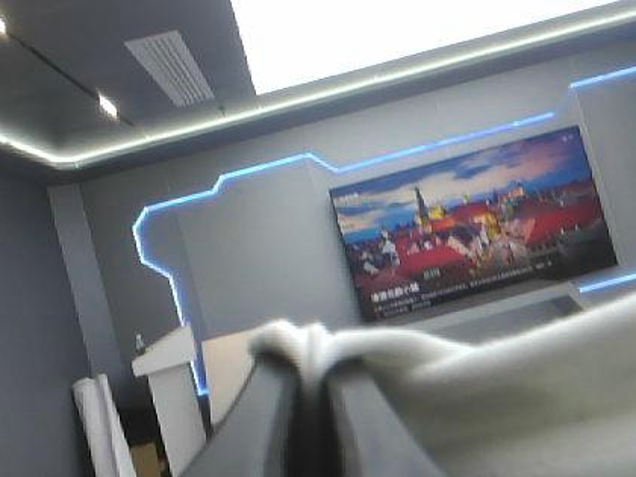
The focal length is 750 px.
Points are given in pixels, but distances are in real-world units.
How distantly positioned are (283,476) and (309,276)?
3922mm

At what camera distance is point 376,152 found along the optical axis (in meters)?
3.963

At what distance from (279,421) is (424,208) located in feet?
12.617

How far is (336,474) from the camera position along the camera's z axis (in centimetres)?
9.1

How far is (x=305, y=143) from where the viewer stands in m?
4.026

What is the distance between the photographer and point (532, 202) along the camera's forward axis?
3856 millimetres

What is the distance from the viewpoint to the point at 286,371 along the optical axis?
4.20 inches

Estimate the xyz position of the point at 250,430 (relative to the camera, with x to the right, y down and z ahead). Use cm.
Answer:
(-0.8, 2.3, 9.0)

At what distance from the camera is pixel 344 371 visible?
0.350 feet

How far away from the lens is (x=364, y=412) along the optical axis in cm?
9.5

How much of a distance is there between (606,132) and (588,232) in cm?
53.3

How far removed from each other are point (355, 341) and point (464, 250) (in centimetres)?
383.0

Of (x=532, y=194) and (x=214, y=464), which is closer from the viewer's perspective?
(x=214, y=464)

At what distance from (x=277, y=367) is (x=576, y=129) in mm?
4027

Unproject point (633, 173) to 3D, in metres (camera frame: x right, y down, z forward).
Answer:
(1.614, -0.336, 3.869)

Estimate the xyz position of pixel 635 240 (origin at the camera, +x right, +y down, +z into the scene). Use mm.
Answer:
(1605, 5, 3846)

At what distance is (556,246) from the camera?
383.7 cm

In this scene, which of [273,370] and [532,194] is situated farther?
[532,194]

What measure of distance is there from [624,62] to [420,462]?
4.248 meters

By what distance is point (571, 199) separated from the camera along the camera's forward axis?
12.614 feet
